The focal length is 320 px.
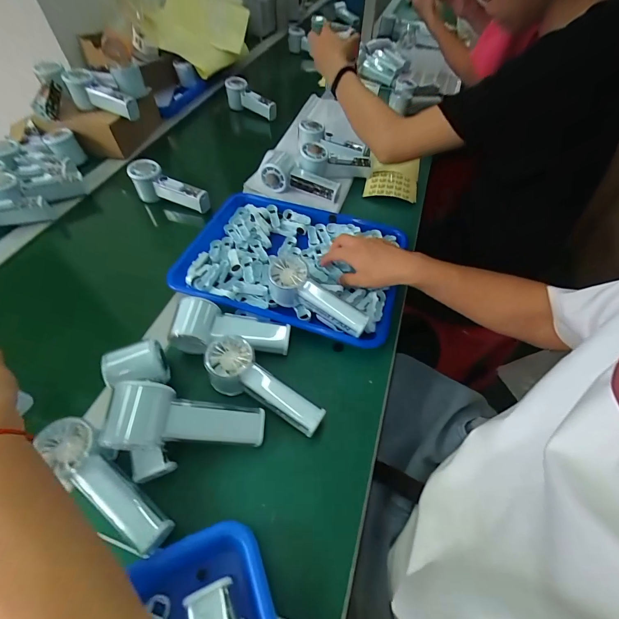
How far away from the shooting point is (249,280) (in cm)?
48.7

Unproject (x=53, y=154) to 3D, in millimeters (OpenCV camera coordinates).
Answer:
(-496, -302, 618)

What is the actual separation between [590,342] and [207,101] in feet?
2.972

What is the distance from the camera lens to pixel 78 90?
0.612m

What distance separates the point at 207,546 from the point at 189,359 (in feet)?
0.700

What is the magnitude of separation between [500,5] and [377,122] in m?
0.330

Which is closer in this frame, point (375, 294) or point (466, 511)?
point (466, 511)

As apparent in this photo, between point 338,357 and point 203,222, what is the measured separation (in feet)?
1.253

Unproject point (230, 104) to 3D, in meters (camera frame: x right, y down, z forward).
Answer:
(-0.200, -0.518, 0.805)

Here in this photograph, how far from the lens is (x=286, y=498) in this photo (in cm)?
36.0

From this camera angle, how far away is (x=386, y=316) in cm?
45.0

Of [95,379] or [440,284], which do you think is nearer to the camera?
[440,284]

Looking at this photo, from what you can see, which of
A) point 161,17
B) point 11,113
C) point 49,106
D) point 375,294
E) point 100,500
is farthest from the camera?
point 11,113

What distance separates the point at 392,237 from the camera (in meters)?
0.545

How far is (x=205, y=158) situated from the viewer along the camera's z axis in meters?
0.914

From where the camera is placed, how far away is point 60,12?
691 millimetres

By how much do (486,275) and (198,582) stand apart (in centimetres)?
44.5

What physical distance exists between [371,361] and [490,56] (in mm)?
889

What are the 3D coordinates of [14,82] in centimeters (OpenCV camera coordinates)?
(-81.8, -63.0, 88.3)

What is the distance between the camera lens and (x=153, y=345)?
1.260 feet

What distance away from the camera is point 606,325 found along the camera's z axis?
0.928 feet

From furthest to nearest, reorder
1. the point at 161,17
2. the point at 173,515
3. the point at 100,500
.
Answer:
the point at 161,17 → the point at 173,515 → the point at 100,500

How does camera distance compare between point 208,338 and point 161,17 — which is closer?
point 208,338
